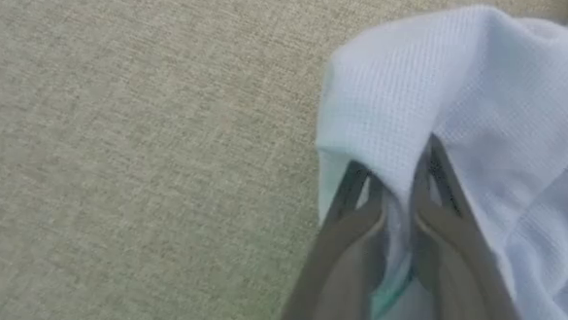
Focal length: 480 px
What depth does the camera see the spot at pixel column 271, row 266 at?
14 cm.
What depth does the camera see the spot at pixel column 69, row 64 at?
16 cm.
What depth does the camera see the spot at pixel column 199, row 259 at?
14 cm.
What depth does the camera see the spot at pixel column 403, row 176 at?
9 cm.
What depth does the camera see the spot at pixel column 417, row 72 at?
10 cm.
